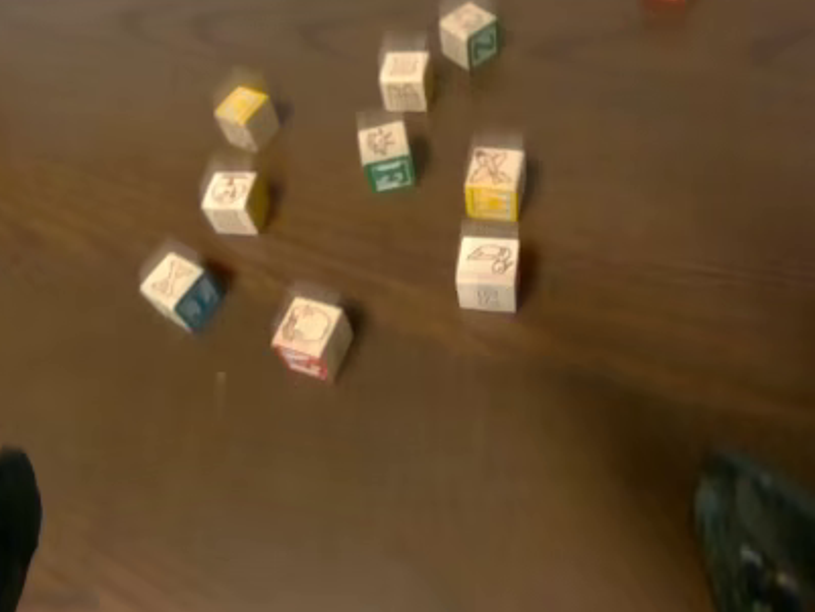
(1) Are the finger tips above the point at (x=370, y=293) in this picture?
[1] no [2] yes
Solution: 1
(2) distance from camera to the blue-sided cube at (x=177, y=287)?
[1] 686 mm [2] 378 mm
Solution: 2
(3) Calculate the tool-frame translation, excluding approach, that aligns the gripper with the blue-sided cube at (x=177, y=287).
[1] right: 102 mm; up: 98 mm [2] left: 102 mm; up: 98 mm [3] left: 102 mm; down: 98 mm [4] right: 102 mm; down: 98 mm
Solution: 3
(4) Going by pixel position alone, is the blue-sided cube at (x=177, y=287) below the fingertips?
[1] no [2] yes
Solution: 1
